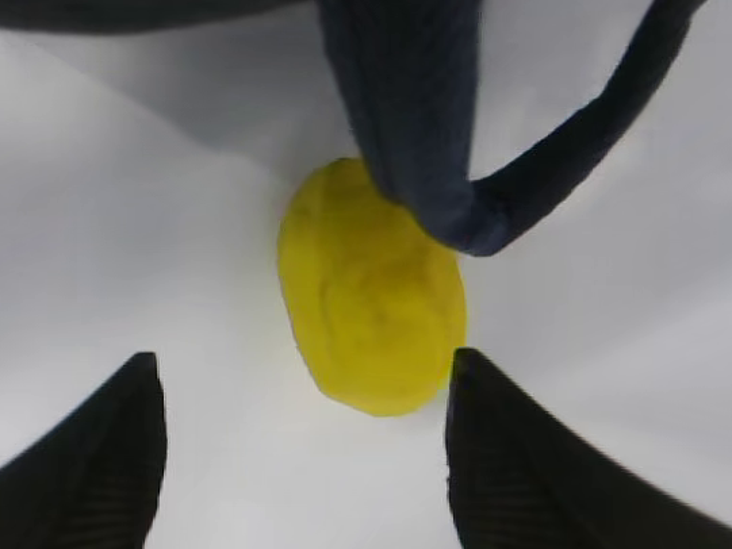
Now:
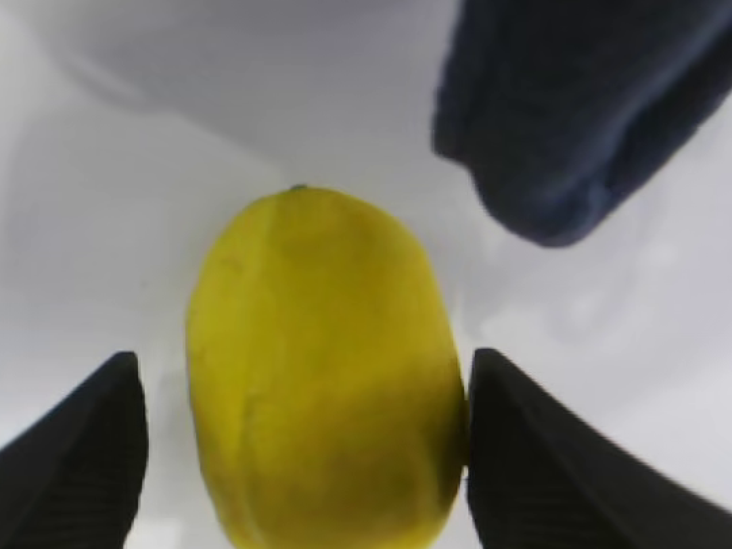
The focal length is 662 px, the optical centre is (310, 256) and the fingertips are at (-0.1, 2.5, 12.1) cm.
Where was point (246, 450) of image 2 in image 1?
[323, 315]
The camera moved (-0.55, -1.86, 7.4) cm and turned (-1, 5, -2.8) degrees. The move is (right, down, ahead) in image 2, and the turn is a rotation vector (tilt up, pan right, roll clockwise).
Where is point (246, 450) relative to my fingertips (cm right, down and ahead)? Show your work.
Match in image 1: (323, 315)
Lens distortion: small
With the camera's turn undone = (323, 315) rotated by (1, -5, 2.8) degrees = (263, 303)
Parallax in y = 303 - 450 = -147 px
Pixels from centre = 303 - 256 = 47 px
Depth = (focal length * move down - pixels from centre * move ahead) / parallax = (662 * (-1.86) - 47 * 7.4) / (-147) = (-1231.32 - 347.8) / (-147) = -1579.12 / (-147) = 10.7 cm
Right of the camera = (x - centre x) * depth / focal length = (246 - 310) * 10.7 / 662 = -1.0 cm
Down from the camera = (y - centre y) * depth / focal length = (450 - 256) * 10.7 / 662 = 3.1 cm
From the fingertips = (right, down, depth) - fingertips = (-1.0, 3.1, 10.7) - (-0.1, 2.5, 12.1) = (-0.9, 0.6, -1.4) cm
Would closing now pinch that exact spot? yes
